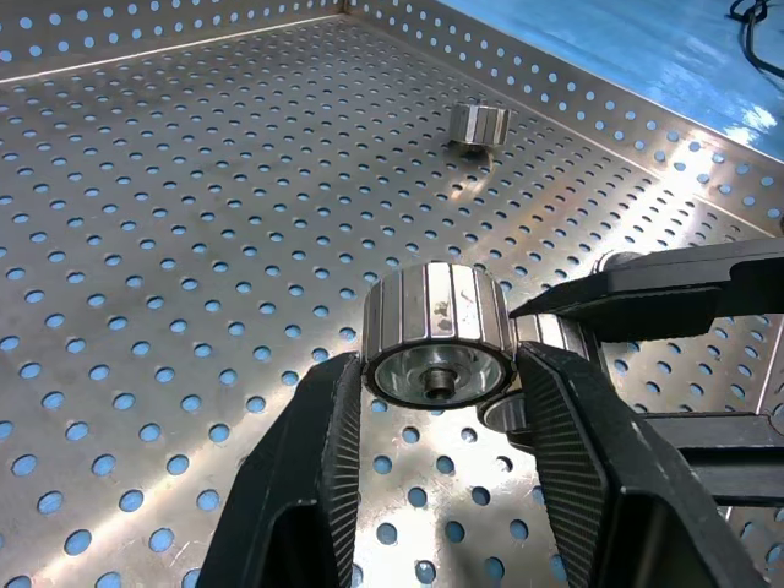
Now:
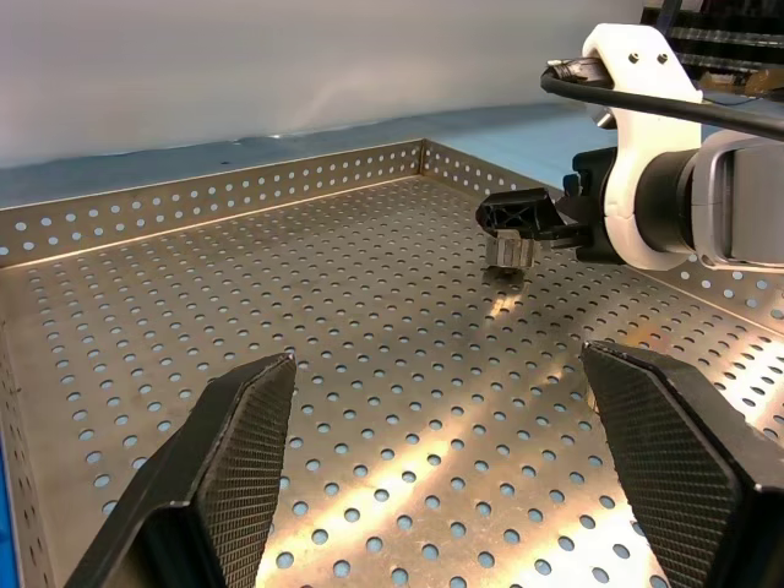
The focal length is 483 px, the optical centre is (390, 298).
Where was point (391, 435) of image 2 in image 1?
hidden
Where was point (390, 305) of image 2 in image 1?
[343, 197]
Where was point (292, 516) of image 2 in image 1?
hidden
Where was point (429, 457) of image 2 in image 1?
hidden
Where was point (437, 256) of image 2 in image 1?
[387, 127]
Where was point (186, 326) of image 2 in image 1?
[58, 237]
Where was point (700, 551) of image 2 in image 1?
on the gripper
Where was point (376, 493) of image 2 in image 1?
[377, 460]
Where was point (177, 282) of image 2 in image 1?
[27, 167]
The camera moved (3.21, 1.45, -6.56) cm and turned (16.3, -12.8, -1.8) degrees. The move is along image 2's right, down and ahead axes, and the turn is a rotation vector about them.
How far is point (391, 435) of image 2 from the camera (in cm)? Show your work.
Same point in image 1: hidden, so can't triangulate
Estimated depth ≈ 22.5 cm
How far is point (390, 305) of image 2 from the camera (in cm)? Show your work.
Same point in image 1: (343, 197)
Lens distortion: small
Corrected for the turn = (343, 197) rotated by (-16.3, 12.8, 1.8) degrees = (453, 337)
Parallax in x = 453 − 390 = 63 px
Pixels from centre = 453 − 390 = 63 px
Depth = (focal length × move right − pixels from centre × move ahead) / parallax = (483 × 3.21 − 63 × (-6.56)) / 63 = (1550.43 − (-413.28)) / 63 = 1963.71 / 63 = 31.2 cm
